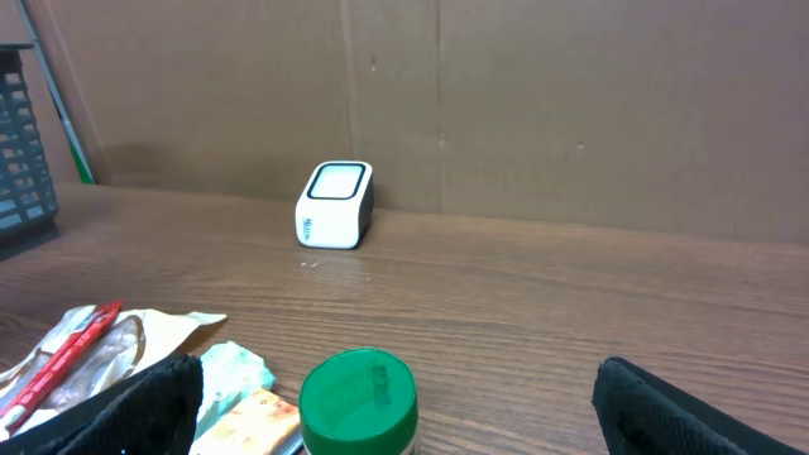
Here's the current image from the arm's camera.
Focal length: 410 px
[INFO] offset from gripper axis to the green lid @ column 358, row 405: Left by 2.3 cm, down by 10.8 cm.
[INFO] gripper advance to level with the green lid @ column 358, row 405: 8.8 cm.
